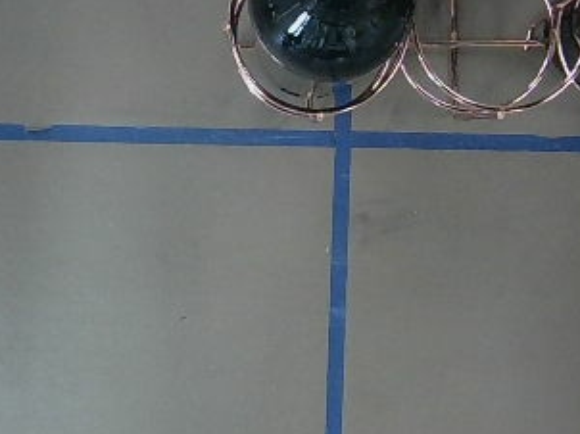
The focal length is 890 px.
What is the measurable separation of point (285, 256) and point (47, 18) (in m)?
0.199

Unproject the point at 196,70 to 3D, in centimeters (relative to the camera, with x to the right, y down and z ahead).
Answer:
(-5.5, -8.7, 51.9)

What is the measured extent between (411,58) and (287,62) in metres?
0.170

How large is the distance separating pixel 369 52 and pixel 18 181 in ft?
0.853

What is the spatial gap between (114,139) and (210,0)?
0.099 metres

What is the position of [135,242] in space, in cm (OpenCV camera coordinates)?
(-9.2, 1.5, 52.7)

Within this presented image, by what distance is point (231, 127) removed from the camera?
0.522 metres

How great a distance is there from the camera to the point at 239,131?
52.2cm

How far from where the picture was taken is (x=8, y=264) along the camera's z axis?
0.527m

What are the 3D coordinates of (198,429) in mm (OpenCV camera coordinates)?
(-55, 126, 538)

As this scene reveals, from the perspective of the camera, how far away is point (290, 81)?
51.7 centimetres

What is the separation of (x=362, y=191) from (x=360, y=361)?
0.335ft

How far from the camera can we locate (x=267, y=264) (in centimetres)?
53.0

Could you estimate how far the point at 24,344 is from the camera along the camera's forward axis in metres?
0.531

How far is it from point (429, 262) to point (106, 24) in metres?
0.237

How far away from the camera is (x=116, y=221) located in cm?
52.6

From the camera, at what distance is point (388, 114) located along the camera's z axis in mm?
523

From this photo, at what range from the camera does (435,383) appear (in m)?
0.539
